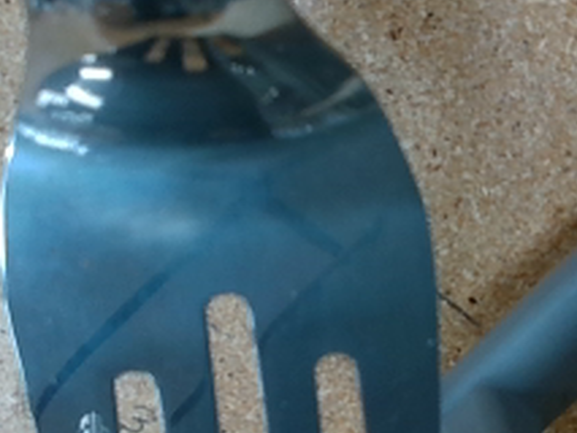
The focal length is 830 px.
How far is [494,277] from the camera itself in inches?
7.18

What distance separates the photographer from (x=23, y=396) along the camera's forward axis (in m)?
0.207

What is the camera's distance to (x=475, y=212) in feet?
0.586

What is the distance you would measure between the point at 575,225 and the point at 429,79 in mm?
45

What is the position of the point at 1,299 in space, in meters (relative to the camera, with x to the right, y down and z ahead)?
(-0.067, 0.019, 0.199)

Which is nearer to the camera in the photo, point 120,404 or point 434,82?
point 434,82

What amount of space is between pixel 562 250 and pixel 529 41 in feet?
0.151

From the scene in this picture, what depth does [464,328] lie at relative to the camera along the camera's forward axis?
7.38 inches

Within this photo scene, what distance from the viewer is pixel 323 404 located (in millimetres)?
197

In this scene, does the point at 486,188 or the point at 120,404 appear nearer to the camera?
the point at 486,188

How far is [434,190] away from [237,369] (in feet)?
0.207

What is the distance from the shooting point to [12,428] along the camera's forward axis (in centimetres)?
21.0

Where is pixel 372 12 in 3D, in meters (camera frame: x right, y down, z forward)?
(0.017, -0.042, 0.168)

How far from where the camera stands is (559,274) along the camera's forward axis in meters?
0.158

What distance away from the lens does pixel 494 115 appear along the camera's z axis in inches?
6.75

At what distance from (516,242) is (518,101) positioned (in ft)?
0.102

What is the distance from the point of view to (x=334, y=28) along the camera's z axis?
170 mm

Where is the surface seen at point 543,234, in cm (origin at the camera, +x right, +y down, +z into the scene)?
(5.5, 0.4, 17.8)
